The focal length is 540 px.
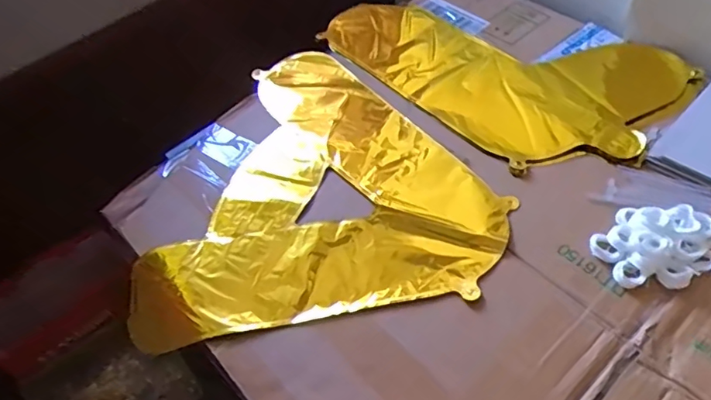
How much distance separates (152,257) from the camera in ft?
1.776

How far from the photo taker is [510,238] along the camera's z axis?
0.496 m

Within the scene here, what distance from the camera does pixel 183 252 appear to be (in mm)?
535

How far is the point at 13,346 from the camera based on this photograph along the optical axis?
977 millimetres

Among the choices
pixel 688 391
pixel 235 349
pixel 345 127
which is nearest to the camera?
pixel 688 391

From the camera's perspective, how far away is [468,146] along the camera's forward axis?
1.876 feet

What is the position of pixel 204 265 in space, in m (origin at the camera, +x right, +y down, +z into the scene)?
(-0.145, 0.063, 0.524)

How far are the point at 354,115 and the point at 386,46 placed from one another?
15.1 centimetres

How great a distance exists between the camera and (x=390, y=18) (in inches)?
29.40

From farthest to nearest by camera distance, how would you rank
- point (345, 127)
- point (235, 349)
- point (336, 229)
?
1. point (345, 127)
2. point (336, 229)
3. point (235, 349)

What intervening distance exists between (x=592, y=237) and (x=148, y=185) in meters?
0.459

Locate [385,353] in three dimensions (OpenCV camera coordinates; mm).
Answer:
(25, 127, 449)

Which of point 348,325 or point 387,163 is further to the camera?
point 387,163

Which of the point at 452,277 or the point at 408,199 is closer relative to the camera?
the point at 452,277

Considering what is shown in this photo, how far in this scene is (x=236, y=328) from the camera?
1.592 ft

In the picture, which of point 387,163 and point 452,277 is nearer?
point 452,277

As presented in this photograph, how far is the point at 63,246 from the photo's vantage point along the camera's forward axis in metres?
1.031

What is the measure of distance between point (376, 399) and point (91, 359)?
0.798 metres

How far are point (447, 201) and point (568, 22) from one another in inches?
12.87

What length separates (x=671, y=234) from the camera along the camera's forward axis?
1.515ft

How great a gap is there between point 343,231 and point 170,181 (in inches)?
8.33

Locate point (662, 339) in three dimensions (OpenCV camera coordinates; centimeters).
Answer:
(24.2, 10.9, 42.8)

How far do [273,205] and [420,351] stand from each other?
0.699 ft
